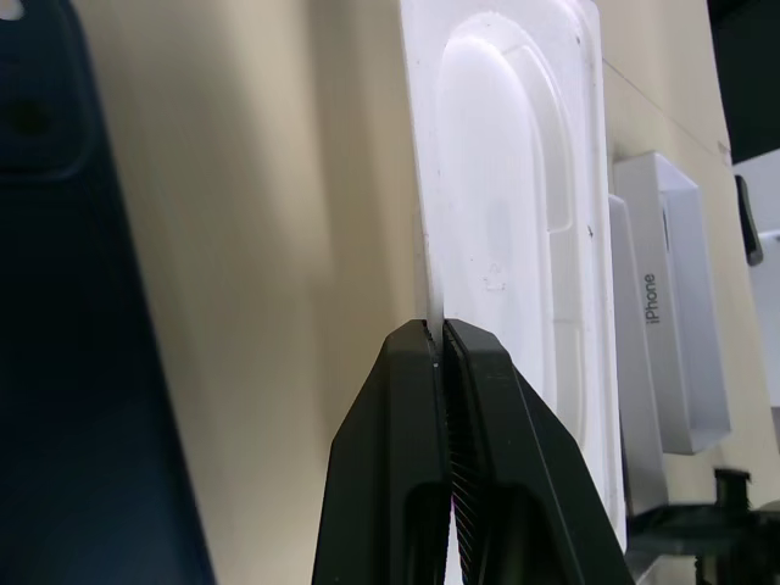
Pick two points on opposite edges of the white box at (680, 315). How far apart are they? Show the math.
Physical span ≈ 18.3 cm
Opposite edges: (651, 152), (705, 447)
Apparent span = √((705 - 651)² + (447 - 152)²) = 300 px
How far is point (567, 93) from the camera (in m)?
0.150
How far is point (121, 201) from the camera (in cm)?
9.7
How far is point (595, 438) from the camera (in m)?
0.155
